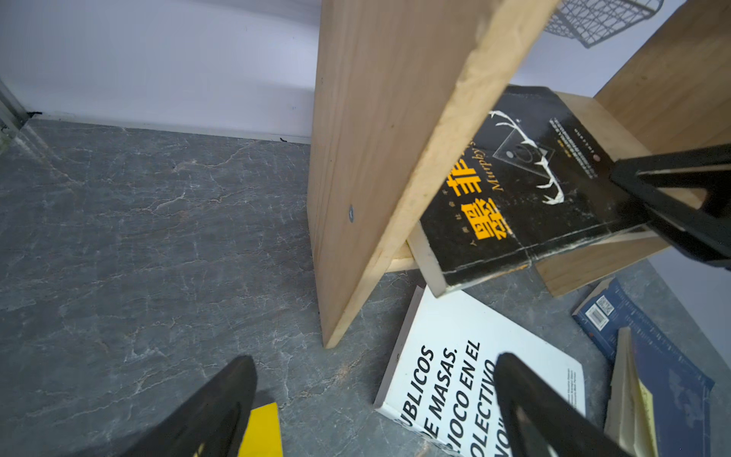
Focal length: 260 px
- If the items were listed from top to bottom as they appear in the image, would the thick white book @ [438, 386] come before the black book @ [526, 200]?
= no
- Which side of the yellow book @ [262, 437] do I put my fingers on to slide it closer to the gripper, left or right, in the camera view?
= left
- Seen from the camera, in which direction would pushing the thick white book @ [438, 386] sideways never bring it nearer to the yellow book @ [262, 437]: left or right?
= right
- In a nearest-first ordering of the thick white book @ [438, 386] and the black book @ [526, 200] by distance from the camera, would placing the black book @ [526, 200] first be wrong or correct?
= correct
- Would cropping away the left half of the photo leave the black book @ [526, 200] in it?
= yes
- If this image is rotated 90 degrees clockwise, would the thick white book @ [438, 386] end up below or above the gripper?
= below
